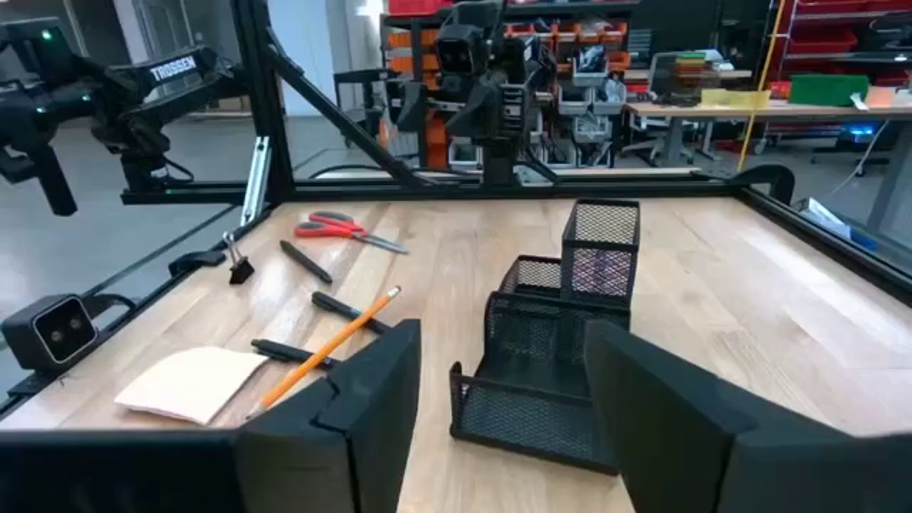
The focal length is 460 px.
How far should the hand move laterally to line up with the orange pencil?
13.1 centimetres left to line up with the orange pencil.
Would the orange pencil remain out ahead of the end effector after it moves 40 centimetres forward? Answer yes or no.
No.
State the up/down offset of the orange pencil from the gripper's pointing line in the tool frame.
Move 14.4 centimetres down.
